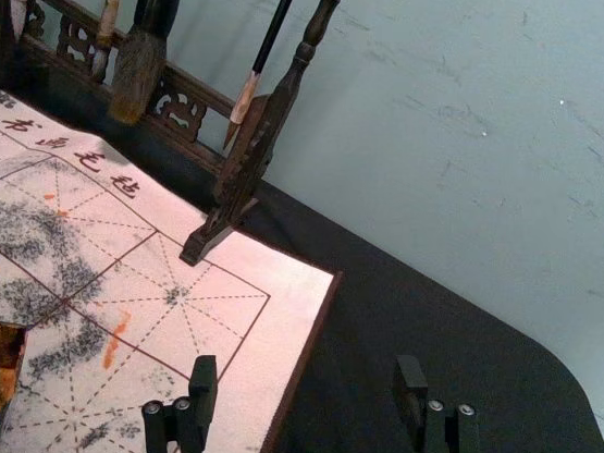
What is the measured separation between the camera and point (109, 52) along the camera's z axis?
0.33 metres

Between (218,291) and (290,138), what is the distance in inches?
7.86

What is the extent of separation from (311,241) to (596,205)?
260mm

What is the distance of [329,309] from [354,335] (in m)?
0.03

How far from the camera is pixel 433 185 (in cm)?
42.5

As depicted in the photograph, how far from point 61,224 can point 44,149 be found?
0.296 ft

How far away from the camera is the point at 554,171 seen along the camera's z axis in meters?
0.39

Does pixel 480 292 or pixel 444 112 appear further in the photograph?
pixel 480 292

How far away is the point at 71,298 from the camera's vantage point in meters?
0.25

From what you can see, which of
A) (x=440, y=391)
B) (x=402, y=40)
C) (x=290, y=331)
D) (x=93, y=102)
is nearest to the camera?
(x=290, y=331)

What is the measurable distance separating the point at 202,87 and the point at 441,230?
27.1 cm

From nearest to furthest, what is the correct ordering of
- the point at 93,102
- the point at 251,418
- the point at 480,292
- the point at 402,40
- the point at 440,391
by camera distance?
the point at 251,418, the point at 440,391, the point at 402,40, the point at 93,102, the point at 480,292

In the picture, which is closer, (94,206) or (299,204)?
(94,206)

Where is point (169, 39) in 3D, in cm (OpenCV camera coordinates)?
(-13.7, -19.2, 43.6)

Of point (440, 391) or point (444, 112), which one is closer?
point (440, 391)

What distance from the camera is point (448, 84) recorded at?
386 millimetres

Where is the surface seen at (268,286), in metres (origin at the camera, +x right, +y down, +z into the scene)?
(-0.026, 0.047, 0.330)

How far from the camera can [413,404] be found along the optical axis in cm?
14.4

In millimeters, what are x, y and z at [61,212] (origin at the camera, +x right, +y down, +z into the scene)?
(-166, -9, 289)

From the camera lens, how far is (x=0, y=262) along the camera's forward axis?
239 millimetres

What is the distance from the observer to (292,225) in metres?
0.41

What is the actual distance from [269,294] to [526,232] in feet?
0.87

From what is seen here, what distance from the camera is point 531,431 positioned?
0.34 m
